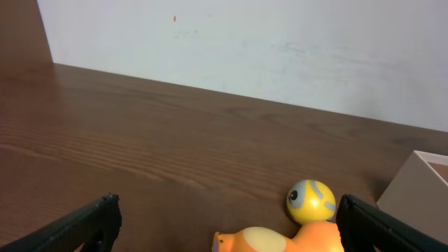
(1) Would a line sliding down from the top of the photo reach the ball @ (310, 199) before the orange toy @ (316, 239)?
Solution: yes
(2) If the orange toy @ (316, 239) were slid sideways to the farther side edge of the photo, which edge would it reach, left or right?
Solution: left
